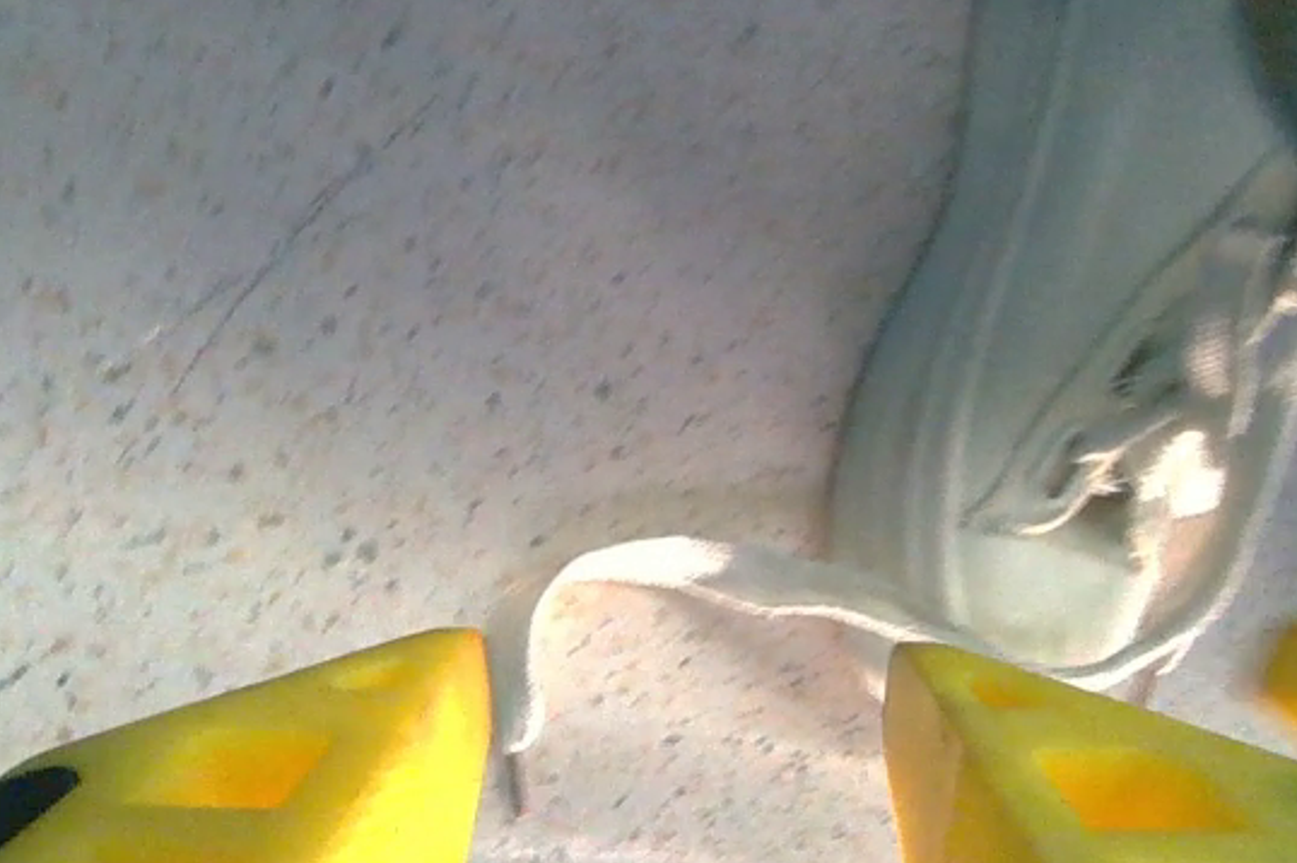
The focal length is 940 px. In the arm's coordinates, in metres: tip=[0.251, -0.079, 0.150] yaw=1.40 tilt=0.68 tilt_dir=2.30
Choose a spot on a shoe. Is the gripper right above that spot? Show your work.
Shoe: at (1100, 357)
Spot straight below the gripper: (425, 512)
Error right in the image ≈ 0.150 m
Error up in the image ≈ 0.037 m
Image right, in the arm's axes = (cos(yaw), sin(yaw)) = (cos(1.40), sin(1.40)) = (0.170, 0.985)
Image up, in the arm's axes = (-sin(yaw), cos(yaw)) = (-0.985, 0.170)
Move = error right * image right + error up * image up = 0.150 * (0.170, 0.985) + 0.037 * (-0.985, 0.170) = (-0.011, 0.154) m
New position = tip + move = (0.251, -0.079) + (-0.011, 0.154) = (0.240, 0.075) m
Distance to move = sqrt((-0.011)^2 + 0.154^2) = 0.154 m
Lined up (within 0.02 m)? 0.154 >= 0.02, so no
